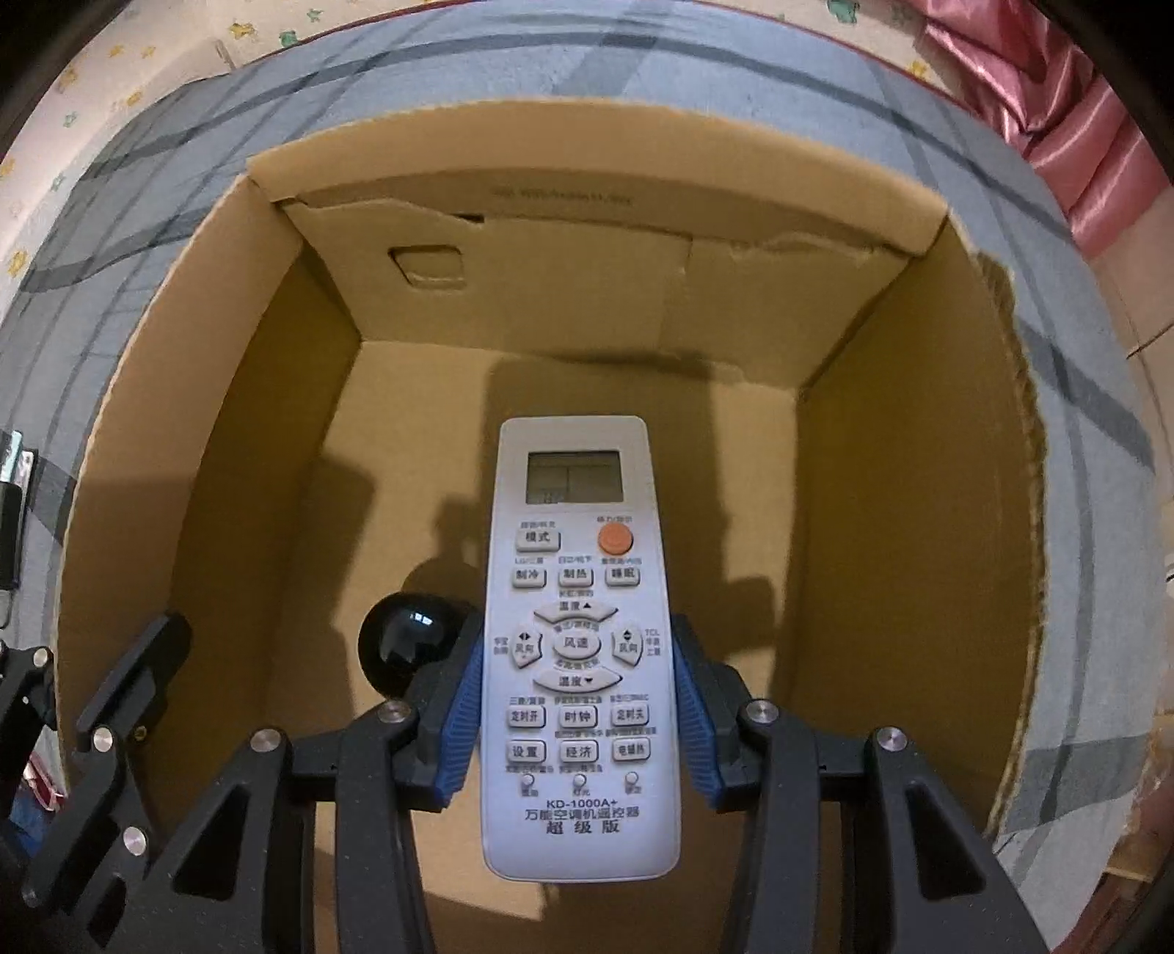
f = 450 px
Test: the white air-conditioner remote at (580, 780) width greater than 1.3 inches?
yes
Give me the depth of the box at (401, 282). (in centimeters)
14.9
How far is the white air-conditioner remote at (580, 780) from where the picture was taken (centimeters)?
9.0
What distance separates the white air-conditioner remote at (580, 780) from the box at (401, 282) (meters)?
0.174
